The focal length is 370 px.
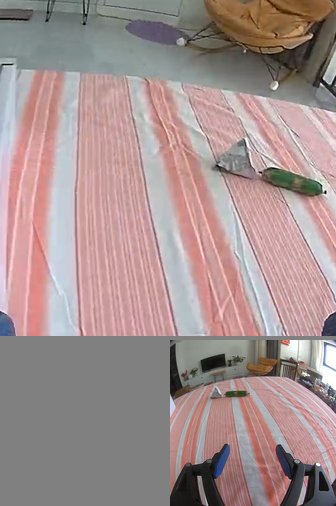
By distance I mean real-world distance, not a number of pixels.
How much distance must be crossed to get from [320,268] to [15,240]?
0.331 m

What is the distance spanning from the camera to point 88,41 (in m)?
2.248

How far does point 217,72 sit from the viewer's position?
2.261 meters

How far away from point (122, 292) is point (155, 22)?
9.356 feet

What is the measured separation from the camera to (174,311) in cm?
30.4

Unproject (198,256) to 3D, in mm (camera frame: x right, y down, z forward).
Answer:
(31, 88, 363)

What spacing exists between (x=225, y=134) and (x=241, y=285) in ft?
0.921

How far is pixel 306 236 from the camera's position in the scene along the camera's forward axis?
0.428 metres

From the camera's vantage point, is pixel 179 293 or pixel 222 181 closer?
pixel 179 293

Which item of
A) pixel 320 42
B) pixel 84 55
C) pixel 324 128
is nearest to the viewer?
pixel 324 128

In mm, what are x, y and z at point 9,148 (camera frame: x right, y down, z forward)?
(-188, -26, 413)

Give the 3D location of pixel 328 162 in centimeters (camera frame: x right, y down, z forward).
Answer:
(27.7, -1.4, 59.6)

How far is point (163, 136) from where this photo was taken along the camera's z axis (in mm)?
524

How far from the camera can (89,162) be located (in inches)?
17.25

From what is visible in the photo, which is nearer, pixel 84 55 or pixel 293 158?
pixel 293 158

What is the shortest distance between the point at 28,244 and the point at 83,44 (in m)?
2.099

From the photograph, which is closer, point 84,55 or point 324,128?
point 324,128

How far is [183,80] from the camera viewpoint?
2.029 meters

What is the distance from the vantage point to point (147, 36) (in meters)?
2.528

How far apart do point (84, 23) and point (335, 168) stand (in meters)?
2.363

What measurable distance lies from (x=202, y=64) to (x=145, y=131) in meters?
1.925

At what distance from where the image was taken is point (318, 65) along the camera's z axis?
256.1cm

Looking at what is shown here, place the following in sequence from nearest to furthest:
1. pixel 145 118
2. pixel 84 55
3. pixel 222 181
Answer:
pixel 222 181 → pixel 145 118 → pixel 84 55
